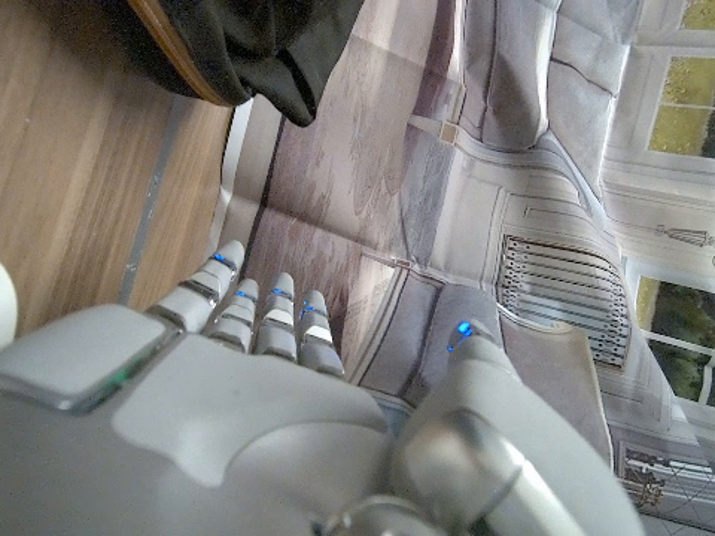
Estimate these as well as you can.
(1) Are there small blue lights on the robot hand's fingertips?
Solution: Yes, there are.
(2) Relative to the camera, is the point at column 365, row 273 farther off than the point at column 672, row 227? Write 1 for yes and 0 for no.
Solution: 0
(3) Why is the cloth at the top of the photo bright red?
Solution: The cloth at the top isn't bright red; it is a dark, nearly black color.
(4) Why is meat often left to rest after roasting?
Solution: Resting lets the juices settle back through the meat, so less runs out when it is cut.
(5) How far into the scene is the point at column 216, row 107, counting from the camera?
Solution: roughly 33.3cm
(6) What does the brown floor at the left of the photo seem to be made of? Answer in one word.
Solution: Wood
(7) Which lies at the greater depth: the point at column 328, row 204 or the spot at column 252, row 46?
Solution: the point at column 328, row 204
